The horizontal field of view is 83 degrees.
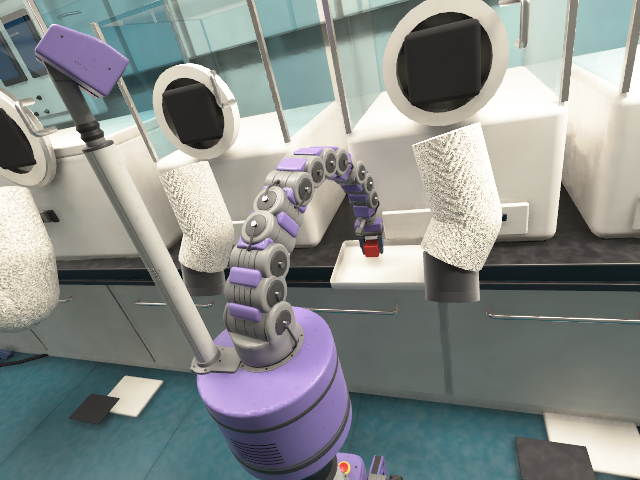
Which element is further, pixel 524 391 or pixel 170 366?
pixel 170 366

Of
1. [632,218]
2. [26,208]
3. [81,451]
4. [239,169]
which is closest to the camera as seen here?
[632,218]

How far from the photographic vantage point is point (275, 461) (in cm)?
81.9

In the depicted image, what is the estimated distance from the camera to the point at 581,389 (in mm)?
1509

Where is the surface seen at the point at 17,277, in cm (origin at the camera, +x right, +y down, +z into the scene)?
(-125.9, 15.6, 151.3)

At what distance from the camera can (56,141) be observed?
1.896 m

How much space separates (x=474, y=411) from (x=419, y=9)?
1.714 meters

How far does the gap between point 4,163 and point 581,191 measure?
2452 mm

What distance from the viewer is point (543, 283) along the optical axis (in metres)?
1.202

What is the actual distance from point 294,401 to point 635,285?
1.099m

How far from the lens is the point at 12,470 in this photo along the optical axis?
6.741 ft

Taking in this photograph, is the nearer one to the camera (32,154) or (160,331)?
(32,154)

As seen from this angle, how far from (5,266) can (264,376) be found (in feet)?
4.449

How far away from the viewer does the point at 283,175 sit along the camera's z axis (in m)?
0.893

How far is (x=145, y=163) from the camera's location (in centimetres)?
175.6

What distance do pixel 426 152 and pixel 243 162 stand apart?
30.47 inches

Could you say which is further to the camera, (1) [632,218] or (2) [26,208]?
(2) [26,208]

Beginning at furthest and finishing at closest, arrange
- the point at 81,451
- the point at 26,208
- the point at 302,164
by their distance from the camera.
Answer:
the point at 81,451
the point at 26,208
the point at 302,164

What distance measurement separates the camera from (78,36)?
532mm

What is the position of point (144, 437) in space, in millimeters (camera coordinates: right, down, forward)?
(-989, 1113, 2049)

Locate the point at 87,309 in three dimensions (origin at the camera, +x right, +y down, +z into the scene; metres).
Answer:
(-1.490, 0.445, 2.330)

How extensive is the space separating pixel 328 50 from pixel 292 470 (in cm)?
291.1

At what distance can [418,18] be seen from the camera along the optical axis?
99.0 cm
